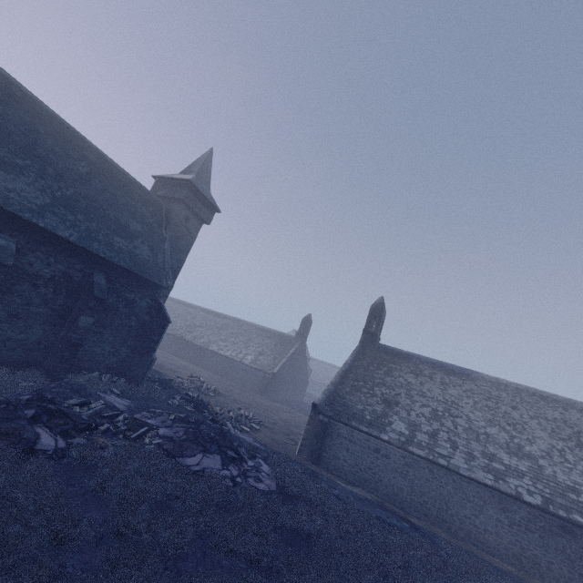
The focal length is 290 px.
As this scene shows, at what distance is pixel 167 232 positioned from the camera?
22.3 meters

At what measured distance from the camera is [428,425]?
684 inches

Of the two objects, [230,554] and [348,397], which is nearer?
[230,554]

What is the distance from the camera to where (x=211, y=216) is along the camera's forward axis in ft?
84.3

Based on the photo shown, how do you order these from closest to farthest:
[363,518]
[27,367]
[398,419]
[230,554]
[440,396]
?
[230,554]
[363,518]
[27,367]
[398,419]
[440,396]

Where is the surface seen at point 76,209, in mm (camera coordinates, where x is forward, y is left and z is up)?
(15766, 11652, 4409)

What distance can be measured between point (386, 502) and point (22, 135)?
86.0 ft

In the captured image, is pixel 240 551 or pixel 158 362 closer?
pixel 240 551

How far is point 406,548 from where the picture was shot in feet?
34.3

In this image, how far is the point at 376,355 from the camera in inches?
920

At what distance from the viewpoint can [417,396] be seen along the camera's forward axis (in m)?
19.4

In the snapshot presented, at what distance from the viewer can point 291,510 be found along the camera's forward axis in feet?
33.1

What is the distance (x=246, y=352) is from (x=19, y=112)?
3329cm

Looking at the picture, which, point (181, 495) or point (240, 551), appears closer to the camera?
point (240, 551)

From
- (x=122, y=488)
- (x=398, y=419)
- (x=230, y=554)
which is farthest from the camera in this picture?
(x=398, y=419)

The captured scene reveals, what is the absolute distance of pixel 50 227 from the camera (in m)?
13.9

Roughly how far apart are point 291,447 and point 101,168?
2155 cm

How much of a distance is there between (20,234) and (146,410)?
10.4 m

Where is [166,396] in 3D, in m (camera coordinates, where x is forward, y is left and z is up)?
(20.22, 8.69, -7.30)

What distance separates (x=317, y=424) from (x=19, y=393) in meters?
14.5

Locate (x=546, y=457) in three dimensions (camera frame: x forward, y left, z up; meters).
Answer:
(15.50, -13.54, -8.84)

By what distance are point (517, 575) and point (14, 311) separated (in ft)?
83.2

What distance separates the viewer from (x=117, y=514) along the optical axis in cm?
688
